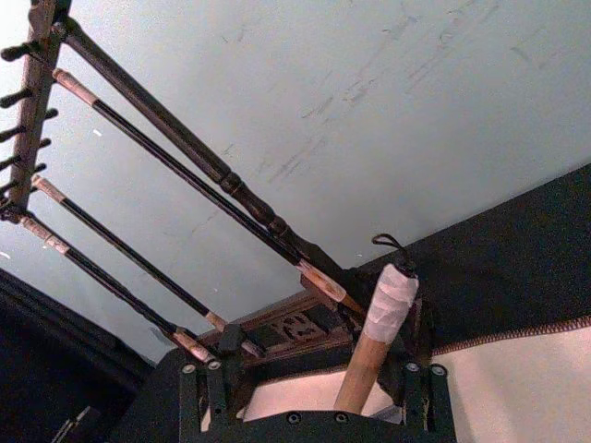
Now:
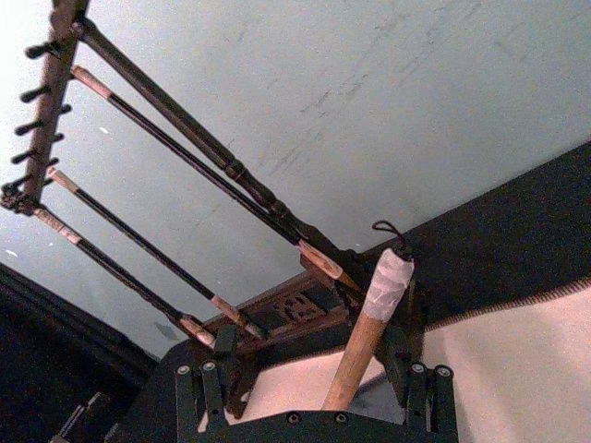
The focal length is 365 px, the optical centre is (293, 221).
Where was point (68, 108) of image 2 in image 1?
[55, 112]
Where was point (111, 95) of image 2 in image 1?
[96, 101]
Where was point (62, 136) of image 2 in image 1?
[48, 141]
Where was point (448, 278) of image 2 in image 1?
[457, 297]
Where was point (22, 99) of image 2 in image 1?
[2, 104]
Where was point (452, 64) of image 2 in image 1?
[464, 70]
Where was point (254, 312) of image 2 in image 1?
[251, 329]
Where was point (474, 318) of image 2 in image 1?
[486, 344]
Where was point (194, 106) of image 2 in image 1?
[190, 110]
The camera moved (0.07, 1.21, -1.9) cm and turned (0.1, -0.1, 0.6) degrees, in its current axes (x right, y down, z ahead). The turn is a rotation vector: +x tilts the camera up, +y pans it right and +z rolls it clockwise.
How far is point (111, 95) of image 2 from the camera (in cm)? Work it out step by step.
In image 1: (96, 101)
Lens distortion: small
Corrected for the turn = (96, 101) rotated by (-0.1, 0.1, -0.6) degrees = (96, 104)
Disparity in x = 96 − 111 = -15 px
Pixels from centre = 96 − 293 = -197 px
Depth = (focal length × move right − pixels from centre × move ahead) ÷ disparity = (365 × 0.07 − (-197) × (-1.9)) ÷ (-15) = (25.55 − 374.3) ÷ (-15) = -348.75 ÷ (-15) = 23.2 cm
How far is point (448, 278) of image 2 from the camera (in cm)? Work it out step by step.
In image 1: (457, 297)
Lens distortion: small
Corrected for the turn = (457, 297) rotated by (-0.1, 0.1, -0.6) degrees = (459, 296)
Disparity in y = 296 − 278 = 18 px
Pixels from centre = 296 − 221 = 75 px
Depth = (focal length × move down − pixels from centre × move ahead) ÷ disparity = (365 × 1.21 − 75 × (-1.9)) ÷ 18 = (441.65 − (-142.5)) ÷ 18 = 584.15 ÷ 18 = 32.5 cm
